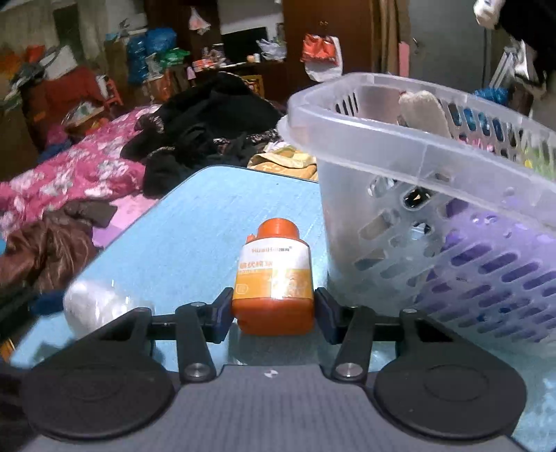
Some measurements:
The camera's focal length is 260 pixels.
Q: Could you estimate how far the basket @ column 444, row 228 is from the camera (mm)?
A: 108 mm
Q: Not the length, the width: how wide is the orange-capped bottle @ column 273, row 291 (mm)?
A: 40 mm
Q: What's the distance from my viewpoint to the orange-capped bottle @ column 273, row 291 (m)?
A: 0.124 m
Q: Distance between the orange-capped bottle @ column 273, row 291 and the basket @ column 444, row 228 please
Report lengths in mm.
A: 91 mm
